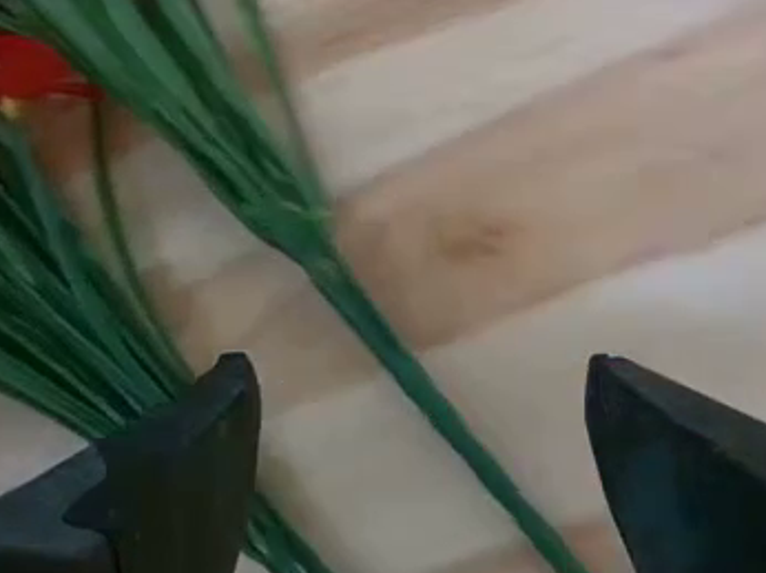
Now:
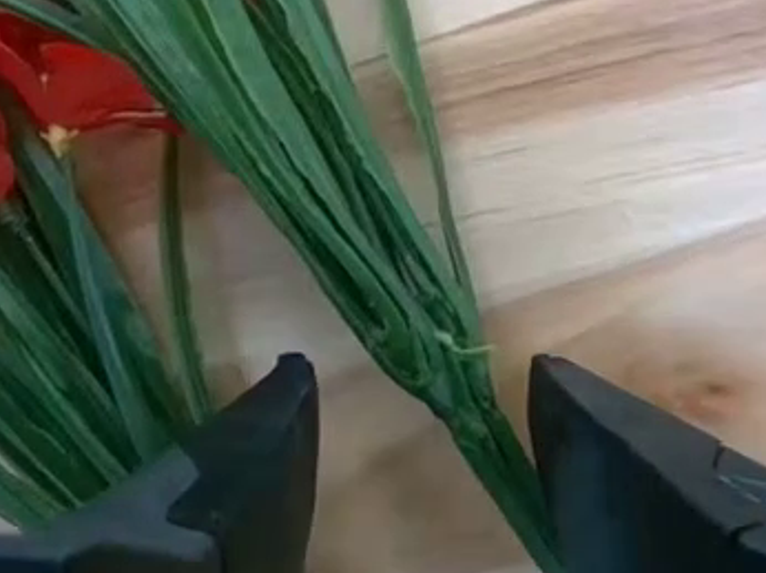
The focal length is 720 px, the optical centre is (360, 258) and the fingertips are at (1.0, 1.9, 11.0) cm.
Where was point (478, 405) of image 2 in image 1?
[325, 254]
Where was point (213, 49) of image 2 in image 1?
[112, 29]
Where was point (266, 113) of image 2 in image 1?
[153, 68]
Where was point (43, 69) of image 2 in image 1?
out of view
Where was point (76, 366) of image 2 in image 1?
[46, 274]
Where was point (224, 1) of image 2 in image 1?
out of view
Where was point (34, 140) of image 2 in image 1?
out of view
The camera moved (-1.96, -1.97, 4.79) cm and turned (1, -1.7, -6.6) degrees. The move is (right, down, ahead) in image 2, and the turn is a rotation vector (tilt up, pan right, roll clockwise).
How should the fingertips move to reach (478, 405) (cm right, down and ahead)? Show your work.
Same point in image 1: (325, 254)
Lens distortion: small
Without the rotation = (325, 254) rotated by (-1, 1.7, 6.6) degrees = (346, 264)
Shift in y = 264 - 405 = -141 px
Pixels from centre = 264 - 258 = 6 px
Depth = (focal length × move down - pixels from centre × move ahead) / shift = (720 × (-1.97) - 6 × 4.79) / (-141) = (-1418.4 - 28.74) / (-141) = -1447.14 / (-141) = 10.3 cm
Right of the camera = (x - centre x) × depth / focal length = (478 - 360) × 10.3 / 720 = 1.7 cm
Down from the camera = (y - centre y) × depth / focal length = (405 - 258) × 10.3 / 720 = 2.1 cm
Offset = (right, down, depth) - fingertips = (1.7, 2.1, 10.3) - (1.0, 1.9, 11.0) = (0.7, 0.2, -0.7) cm
Is that point where the fingertips would close? yes
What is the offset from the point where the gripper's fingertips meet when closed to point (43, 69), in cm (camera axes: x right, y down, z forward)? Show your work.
Same point in image 1: out of view, so can't triangulate
Depth ≈ 11.7 cm
Right of the camera = (x - centre x) × depth / focal length = (43 - 360) × 11.7 / 720 = -5.2 cm
Down from the camera = (y - centre y) × depth / focal length = (69 - 258) × 11.7 / 720 = -3.1 cm
Offset = (right, down, depth) - fingertips = (-5.2, -3.1, 11.7) - (1.0, 1.9, 11.0) = (-6.2, -5.0, 0.7) cm
Is that point where the fingertips would close? no
